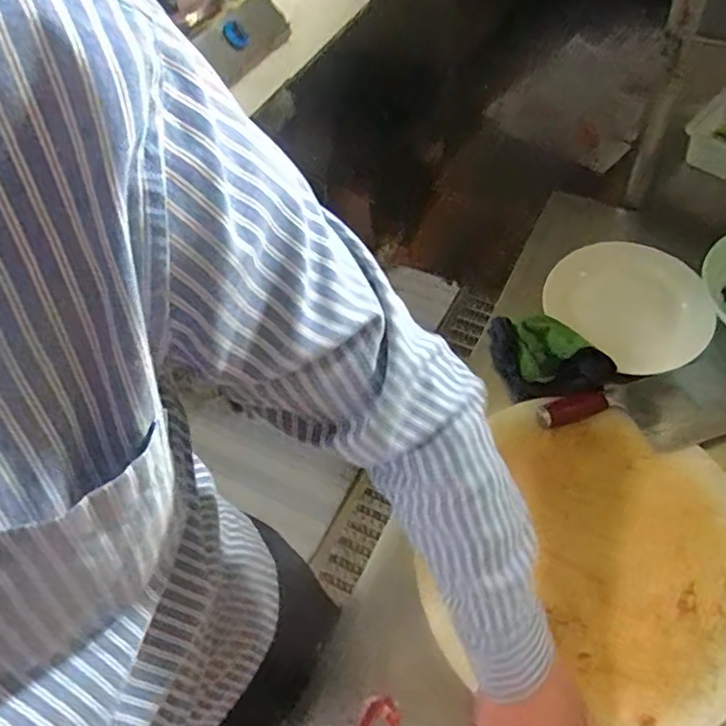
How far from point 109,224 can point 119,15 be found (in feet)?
0.22

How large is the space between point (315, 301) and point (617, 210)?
880 millimetres

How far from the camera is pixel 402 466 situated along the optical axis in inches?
15.39

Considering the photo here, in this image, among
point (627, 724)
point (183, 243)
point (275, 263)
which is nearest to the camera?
point (183, 243)

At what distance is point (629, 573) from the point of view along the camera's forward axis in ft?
2.02

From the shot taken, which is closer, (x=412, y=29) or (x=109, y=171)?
(x=109, y=171)

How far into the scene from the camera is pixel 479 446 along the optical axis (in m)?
0.39

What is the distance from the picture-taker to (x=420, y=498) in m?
0.40

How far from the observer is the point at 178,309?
0.24 m

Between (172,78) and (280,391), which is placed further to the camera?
(280,391)

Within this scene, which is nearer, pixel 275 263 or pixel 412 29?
pixel 275 263

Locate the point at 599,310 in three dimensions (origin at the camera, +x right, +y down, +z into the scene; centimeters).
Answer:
(35.6, -7.9, 82.5)

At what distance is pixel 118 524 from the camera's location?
25.6 cm

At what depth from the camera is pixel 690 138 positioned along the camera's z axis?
1.13 meters

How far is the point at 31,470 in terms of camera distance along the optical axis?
9.13 inches

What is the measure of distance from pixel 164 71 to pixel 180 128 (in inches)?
0.74

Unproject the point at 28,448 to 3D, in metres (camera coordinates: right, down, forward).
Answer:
(-0.124, 0.032, 0.228)

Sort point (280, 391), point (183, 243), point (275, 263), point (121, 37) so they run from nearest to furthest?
point (121, 37), point (183, 243), point (275, 263), point (280, 391)

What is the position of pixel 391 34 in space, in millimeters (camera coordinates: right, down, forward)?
(91, -1009, 1743)

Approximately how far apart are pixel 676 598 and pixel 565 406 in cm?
25.2

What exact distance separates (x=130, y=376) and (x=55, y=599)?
0.11 meters

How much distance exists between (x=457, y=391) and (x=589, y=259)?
0.62 metres

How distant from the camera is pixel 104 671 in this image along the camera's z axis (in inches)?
12.65
